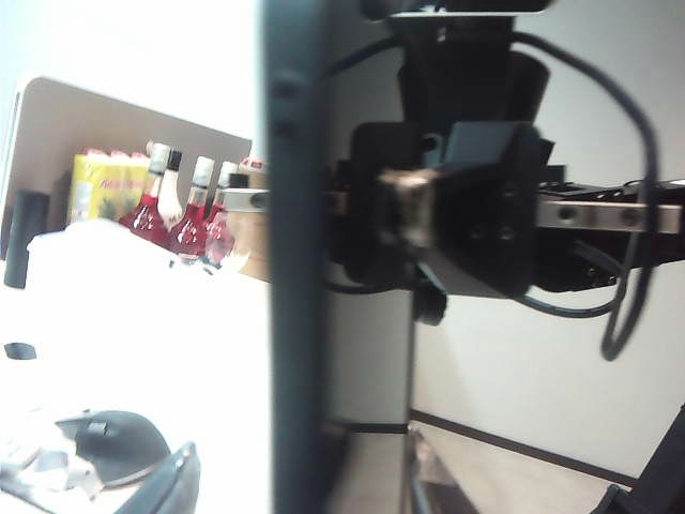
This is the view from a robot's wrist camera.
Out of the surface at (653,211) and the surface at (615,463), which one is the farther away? surface at (615,463)
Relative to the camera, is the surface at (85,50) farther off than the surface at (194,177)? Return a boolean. true
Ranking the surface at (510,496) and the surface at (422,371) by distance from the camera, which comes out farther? surface at (422,371)
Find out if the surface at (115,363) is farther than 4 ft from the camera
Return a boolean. false
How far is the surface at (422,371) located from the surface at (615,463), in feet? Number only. 3.1
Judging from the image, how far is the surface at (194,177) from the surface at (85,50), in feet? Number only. 5.3
